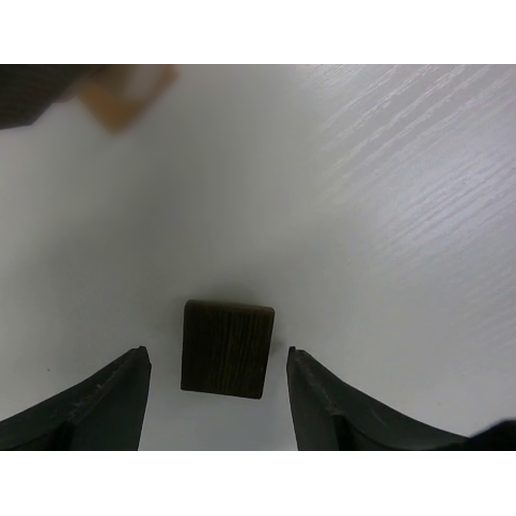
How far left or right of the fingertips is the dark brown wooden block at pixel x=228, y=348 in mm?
4 mm to the right
